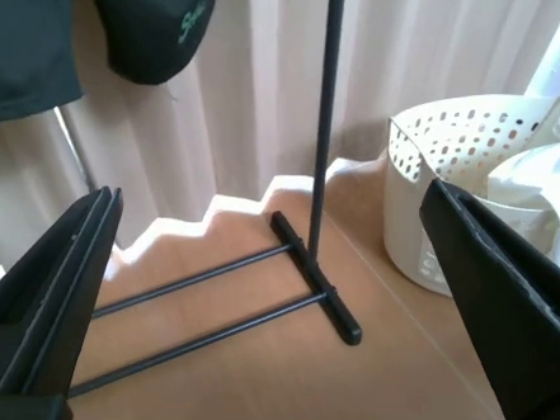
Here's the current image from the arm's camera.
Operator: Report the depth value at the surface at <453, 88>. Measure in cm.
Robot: 129.6 cm
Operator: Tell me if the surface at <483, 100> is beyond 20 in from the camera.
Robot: yes
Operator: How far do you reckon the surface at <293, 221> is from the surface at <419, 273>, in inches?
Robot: 13.9 in
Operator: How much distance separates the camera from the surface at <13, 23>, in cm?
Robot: 36.1 cm
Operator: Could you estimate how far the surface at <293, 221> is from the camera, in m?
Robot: 1.169 m
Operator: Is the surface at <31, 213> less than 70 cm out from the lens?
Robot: no
